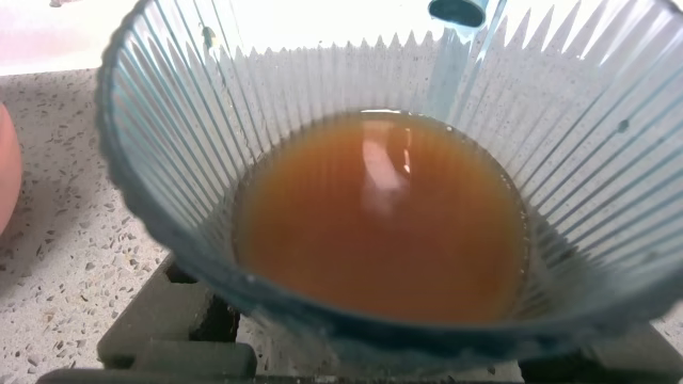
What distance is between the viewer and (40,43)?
0.676 ft

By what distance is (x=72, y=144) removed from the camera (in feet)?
0.593

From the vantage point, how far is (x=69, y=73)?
21.5cm

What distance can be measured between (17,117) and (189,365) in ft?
0.709

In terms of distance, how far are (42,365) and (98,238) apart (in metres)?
0.050

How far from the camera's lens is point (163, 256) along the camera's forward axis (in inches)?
5.64

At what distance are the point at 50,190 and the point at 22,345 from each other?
73mm

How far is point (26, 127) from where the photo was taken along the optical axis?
0.188 meters

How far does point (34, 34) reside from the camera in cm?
20.2

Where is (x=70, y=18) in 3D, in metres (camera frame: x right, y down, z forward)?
(-0.156, -0.103, 0.199)

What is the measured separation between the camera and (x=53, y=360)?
0.121 metres

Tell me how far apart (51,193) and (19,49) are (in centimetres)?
11.0

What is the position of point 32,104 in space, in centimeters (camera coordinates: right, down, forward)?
(-17.8, -5.4, 19.9)

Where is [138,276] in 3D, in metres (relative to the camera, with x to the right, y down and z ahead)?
(-0.081, 0.033, 0.139)

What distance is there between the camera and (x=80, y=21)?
20.0 cm

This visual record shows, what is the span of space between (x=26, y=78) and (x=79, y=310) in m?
0.170

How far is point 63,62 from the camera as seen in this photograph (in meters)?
0.216

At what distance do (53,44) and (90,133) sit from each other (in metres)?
0.074
